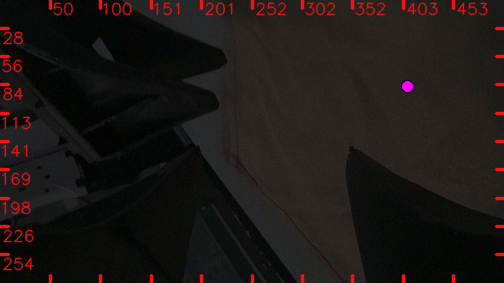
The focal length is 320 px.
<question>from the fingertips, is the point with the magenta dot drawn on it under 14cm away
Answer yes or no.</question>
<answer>Yes.</answer>
